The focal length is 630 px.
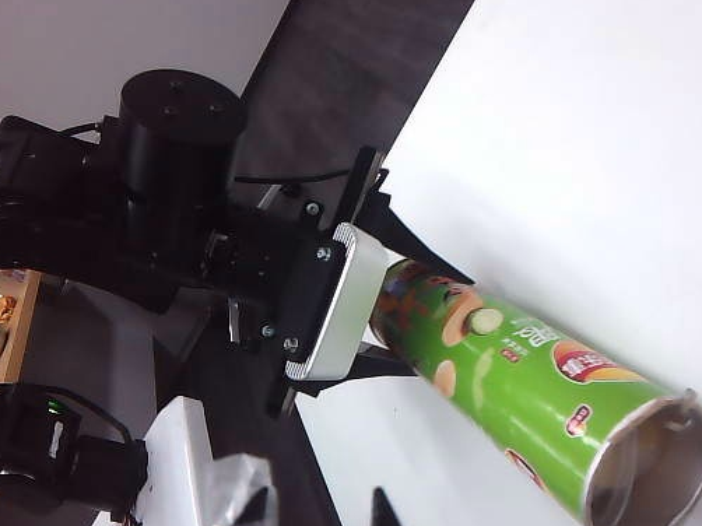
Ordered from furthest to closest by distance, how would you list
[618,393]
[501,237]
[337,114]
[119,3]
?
[119,3]
[337,114]
[501,237]
[618,393]

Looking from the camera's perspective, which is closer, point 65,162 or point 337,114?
point 65,162

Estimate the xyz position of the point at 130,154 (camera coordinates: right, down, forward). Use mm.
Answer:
(-105, -52, 309)

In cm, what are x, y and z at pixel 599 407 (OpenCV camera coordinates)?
(9.7, 5.6, 24.6)

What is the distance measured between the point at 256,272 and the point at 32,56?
2773 mm

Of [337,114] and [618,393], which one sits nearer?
[618,393]

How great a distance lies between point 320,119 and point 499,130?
6.627 feet

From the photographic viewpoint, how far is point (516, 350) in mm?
294

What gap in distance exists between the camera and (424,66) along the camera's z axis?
194.1 cm

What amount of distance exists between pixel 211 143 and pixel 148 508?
0.41 m

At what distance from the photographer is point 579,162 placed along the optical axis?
0.40 metres

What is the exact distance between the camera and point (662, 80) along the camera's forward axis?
369mm

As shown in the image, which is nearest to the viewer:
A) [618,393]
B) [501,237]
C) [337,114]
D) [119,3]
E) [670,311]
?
[618,393]

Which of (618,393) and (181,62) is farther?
(181,62)

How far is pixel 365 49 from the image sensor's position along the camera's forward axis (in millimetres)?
2310

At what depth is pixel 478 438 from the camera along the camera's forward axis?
15.37 inches

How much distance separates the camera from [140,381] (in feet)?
7.76

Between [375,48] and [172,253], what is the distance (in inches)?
81.09

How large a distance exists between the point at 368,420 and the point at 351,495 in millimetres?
55

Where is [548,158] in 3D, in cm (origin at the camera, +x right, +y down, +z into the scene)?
(13.4, -7.1, 42.5)

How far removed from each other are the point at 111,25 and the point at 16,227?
8.869ft

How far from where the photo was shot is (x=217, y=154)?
0.31 metres

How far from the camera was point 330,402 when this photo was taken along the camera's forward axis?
1.769 feet
